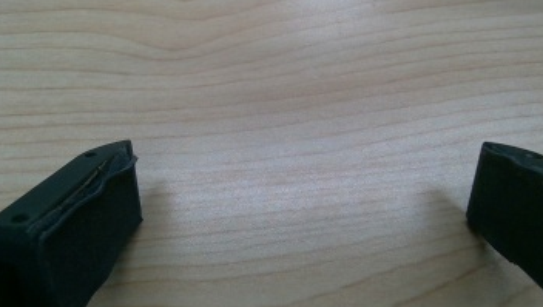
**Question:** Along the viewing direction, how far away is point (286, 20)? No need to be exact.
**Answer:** ~13 centimeters

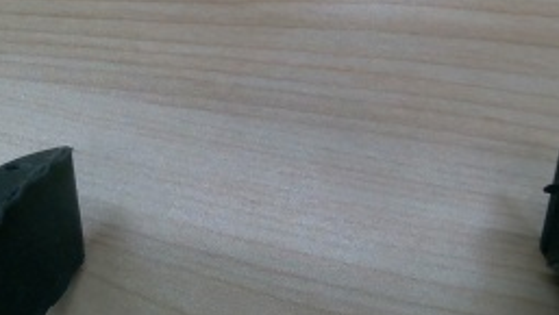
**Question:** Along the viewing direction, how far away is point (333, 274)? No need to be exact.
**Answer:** ~10 centimeters

